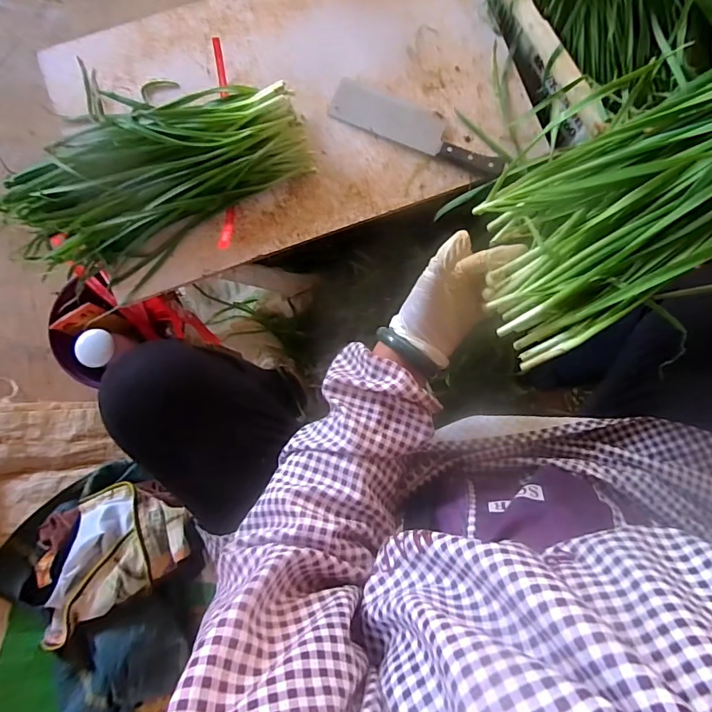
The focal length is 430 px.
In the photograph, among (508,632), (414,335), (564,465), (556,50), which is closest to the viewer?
(508,632)

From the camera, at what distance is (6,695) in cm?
83.5

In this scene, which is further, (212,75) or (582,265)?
(212,75)

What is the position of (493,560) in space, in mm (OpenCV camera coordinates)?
(79, 116, 249)

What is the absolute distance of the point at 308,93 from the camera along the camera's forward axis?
0.640m

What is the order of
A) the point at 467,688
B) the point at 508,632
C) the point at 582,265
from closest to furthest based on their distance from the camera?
the point at 467,688 < the point at 508,632 < the point at 582,265

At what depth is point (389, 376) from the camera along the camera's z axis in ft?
1.268

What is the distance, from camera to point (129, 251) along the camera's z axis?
0.627m

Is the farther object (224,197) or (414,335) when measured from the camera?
(224,197)

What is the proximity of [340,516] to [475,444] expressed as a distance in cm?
19.5

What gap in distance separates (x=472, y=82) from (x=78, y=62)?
1.971 ft

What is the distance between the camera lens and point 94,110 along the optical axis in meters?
0.653

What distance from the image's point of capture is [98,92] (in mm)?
654

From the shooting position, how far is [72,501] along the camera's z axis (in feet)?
2.918

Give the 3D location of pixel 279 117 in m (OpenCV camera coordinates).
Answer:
(-0.103, -0.326, 0.581)

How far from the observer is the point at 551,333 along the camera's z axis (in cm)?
37.6

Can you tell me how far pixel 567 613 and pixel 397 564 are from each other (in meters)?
0.134

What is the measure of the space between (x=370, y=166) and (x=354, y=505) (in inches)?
19.23

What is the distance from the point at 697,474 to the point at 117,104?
0.899 metres

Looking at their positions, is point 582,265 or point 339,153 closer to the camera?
point 582,265

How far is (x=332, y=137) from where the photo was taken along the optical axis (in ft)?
2.082

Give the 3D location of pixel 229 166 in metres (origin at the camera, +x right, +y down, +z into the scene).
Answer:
(-0.173, -0.263, 0.595)

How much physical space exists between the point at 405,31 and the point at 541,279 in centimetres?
51.6
